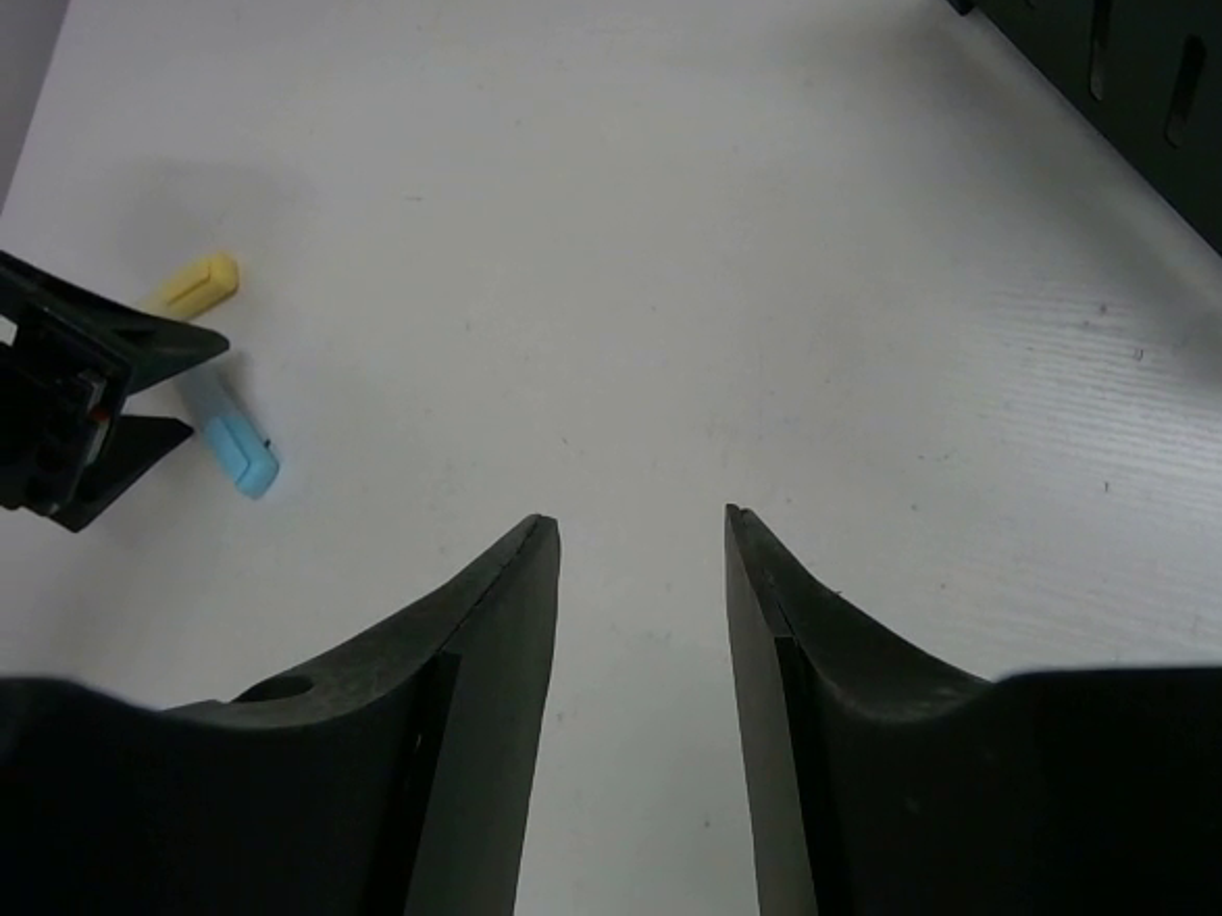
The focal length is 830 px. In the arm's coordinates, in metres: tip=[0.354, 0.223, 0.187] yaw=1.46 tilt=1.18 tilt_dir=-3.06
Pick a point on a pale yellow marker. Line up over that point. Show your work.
Pale yellow marker: at (200, 286)
Where the gripper would land: (850, 583)
Error right in the picture ≈ -0.343 m
Error up in the picture ≈ 0.172 m
Picture right, in the arm's axes = (cos(yaw), sin(yaw)) = (cos(1.46), sin(1.46)) = (0.111, 0.994)
Picture up, in the arm's axes = (-sin(yaw), cos(yaw)) = (-0.994, 0.111)
Move = error right × picture right + error up × picture up = -0.343 × (0.111, 0.994) + 0.172 × (-0.994, 0.111) = (-0.209, -0.322) m
New position = tip + move = (0.354, 0.223) + (-0.209, -0.322) = (0.145, -0.099) m
Length of the move = √((-0.209)² + (-0.322)²) = 0.384 m
Lined up before moving (within 0.02 m)? 0.384 ≥ 0.02, so no
